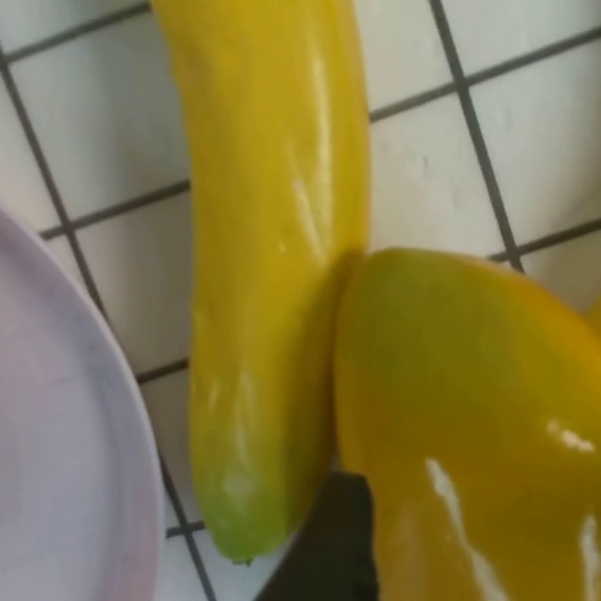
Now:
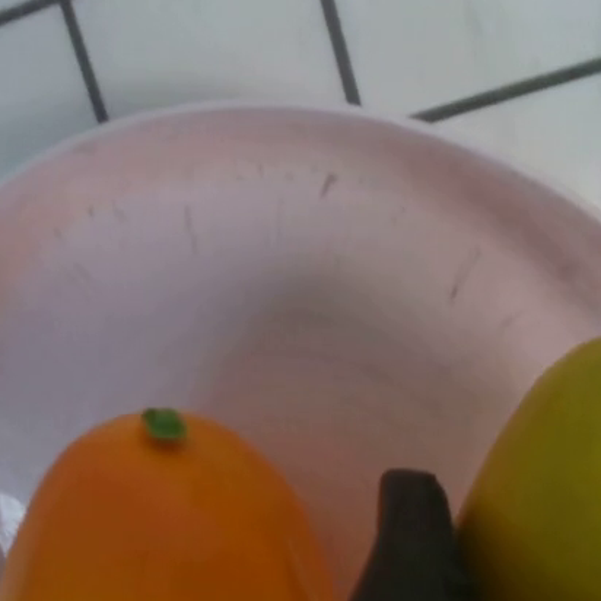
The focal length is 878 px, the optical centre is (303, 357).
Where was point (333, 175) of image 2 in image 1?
out of view
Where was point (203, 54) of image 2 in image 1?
out of view
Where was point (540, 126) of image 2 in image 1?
out of view
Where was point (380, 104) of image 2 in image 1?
out of view
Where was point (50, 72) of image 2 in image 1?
out of view
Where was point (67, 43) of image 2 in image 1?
out of view
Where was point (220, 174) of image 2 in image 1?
out of view
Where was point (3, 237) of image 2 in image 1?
out of view
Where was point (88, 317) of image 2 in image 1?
out of view
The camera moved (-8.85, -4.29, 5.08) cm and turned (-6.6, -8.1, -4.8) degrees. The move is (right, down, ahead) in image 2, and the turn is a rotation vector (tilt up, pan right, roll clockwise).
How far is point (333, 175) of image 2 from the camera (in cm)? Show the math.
In image 1: out of view, so can't triangulate
Depth by eye ≈ 15.8 cm
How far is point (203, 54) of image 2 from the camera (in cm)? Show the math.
In image 1: out of view, so can't triangulate
Depth by eye ≈ 16.5 cm
